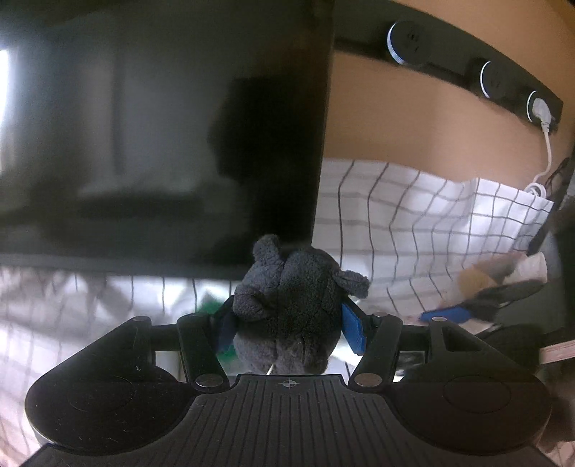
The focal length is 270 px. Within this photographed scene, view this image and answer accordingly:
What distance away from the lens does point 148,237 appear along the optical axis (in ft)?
0.661

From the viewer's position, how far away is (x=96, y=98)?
0.442 ft

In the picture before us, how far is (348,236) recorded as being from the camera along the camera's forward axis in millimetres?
333

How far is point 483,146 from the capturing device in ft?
1.082

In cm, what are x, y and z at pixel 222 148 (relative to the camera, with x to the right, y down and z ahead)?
(-4.5, -5.9, 17.2)

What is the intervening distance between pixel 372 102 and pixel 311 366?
0.312 meters

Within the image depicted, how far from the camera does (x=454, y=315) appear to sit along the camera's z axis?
224 millimetres

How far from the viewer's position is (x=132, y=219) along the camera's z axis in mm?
191

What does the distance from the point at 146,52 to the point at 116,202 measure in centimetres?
11.7

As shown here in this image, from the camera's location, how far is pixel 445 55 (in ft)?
0.785

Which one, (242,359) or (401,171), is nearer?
(242,359)

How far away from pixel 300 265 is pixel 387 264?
10.53 inches

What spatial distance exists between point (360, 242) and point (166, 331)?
28.8 centimetres

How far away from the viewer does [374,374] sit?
2.41 inches

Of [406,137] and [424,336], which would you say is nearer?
[424,336]

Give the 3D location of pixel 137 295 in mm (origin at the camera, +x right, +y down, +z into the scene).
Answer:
(-185, 74, 286)

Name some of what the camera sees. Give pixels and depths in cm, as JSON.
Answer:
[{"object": "dark grey plush toy", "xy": [291, 305], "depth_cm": 11.7}, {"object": "checked cloth", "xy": [413, 223], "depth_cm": 35.6}, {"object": "black power strip", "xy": [485, 72], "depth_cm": 23.2}, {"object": "black monitor", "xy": [162, 126], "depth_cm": 15.7}]

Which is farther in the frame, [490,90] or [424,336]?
[490,90]
